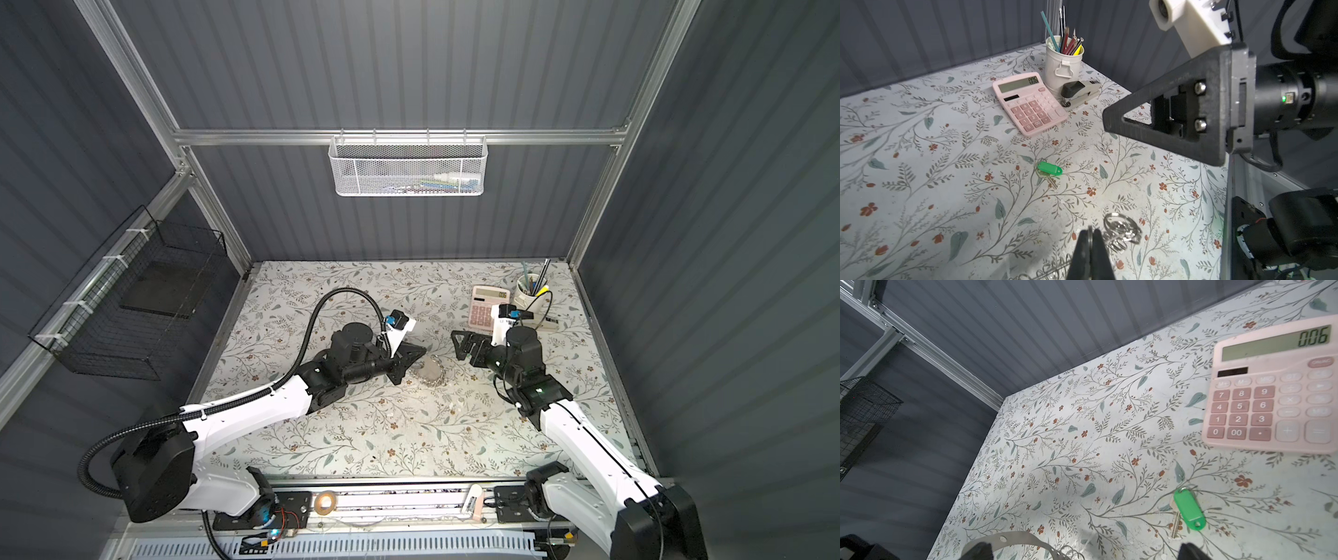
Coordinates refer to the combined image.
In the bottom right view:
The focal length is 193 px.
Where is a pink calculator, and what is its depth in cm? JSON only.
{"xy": [1275, 394], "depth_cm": 22.4}
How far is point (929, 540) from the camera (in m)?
0.644
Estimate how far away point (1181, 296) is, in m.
0.400
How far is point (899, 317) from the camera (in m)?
0.617
